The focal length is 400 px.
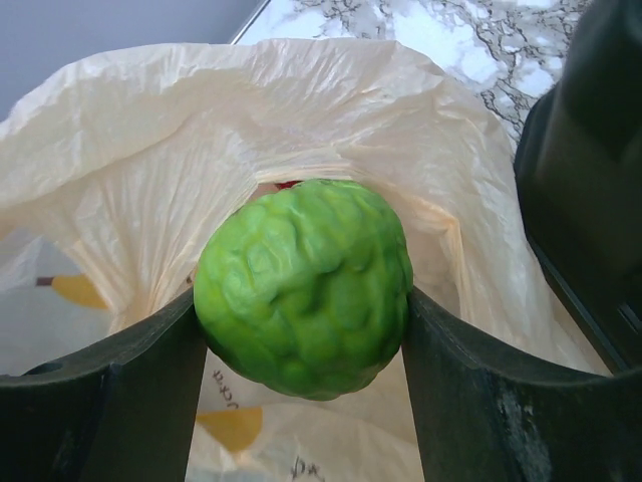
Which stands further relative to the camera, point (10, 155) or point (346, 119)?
point (346, 119)

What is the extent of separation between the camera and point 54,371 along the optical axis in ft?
0.243

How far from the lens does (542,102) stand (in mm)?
156

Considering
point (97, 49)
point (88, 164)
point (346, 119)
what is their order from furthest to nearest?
point (97, 49)
point (346, 119)
point (88, 164)

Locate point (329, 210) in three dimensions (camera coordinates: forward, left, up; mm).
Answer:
(114, -2, 9)

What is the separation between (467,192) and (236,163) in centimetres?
9.4

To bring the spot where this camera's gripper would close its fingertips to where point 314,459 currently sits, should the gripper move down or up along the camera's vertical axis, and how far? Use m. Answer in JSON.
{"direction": "down", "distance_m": 0.082}

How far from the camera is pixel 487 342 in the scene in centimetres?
9.0

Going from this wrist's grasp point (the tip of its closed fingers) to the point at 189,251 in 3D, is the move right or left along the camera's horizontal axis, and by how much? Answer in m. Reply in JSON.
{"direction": "left", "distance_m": 0.047}

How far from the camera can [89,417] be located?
2.71 inches

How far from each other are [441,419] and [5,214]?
0.491ft

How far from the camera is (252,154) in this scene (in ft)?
0.516

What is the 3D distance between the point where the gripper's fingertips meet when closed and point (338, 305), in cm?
4.3

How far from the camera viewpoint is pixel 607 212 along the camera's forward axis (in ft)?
0.351

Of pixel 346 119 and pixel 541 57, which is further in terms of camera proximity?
pixel 541 57

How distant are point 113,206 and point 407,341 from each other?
11.9 cm

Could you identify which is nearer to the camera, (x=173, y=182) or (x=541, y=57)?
(x=173, y=182)

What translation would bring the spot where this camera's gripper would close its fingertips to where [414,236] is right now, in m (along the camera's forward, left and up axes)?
(0.027, -0.047, 0.023)

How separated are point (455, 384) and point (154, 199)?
0.411ft

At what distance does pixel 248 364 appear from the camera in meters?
0.112

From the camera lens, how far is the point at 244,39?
0.431 meters

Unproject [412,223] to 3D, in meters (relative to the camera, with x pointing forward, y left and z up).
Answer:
(0.174, -0.039, 0.009)

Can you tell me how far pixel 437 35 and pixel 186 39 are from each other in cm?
29.2

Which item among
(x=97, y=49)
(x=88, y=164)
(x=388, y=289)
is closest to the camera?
(x=388, y=289)

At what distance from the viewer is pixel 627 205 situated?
95mm

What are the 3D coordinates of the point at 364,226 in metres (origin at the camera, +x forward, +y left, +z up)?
(0.115, -0.012, 0.005)
